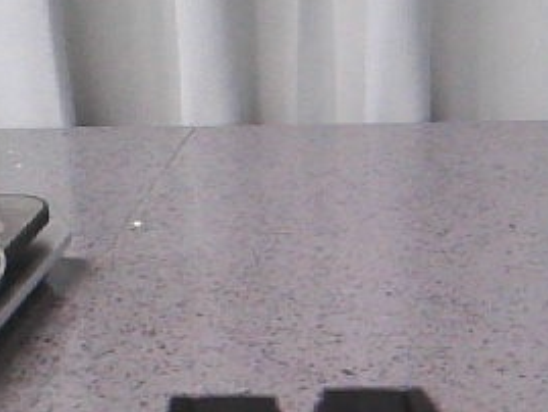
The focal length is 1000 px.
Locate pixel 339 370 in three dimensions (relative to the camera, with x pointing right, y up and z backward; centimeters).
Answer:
(2.5, -6.2, -38.3)

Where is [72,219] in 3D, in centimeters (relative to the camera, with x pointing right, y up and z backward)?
(-11.2, -0.7, -55.7)

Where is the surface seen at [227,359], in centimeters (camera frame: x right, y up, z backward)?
(-1.8, -6.0, -39.3)

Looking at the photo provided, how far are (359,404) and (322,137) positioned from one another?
0.601m

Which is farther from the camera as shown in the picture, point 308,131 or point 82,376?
point 308,131

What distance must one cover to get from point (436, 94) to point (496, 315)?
346mm

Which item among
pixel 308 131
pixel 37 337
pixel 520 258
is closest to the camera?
pixel 37 337

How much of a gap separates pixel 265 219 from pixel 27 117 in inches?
11.43

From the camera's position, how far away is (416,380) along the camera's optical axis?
37.3 cm

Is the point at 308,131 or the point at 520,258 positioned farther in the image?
the point at 308,131

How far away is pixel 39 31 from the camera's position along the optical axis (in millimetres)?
734

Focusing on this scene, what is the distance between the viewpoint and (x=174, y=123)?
0.761 meters

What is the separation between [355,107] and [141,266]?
0.979ft

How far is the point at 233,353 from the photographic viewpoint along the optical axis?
0.398 m

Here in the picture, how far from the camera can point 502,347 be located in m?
0.395

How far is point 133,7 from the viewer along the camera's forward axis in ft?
2.474

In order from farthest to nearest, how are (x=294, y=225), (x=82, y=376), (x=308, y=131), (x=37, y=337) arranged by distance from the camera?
(x=308, y=131) > (x=294, y=225) > (x=37, y=337) > (x=82, y=376)

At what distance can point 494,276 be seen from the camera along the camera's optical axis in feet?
1.507

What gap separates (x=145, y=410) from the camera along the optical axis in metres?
0.359

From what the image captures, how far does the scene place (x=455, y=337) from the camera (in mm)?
404

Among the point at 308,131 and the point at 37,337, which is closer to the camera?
the point at 37,337

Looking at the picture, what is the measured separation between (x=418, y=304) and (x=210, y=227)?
0.467ft

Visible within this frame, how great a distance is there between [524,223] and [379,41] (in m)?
0.237
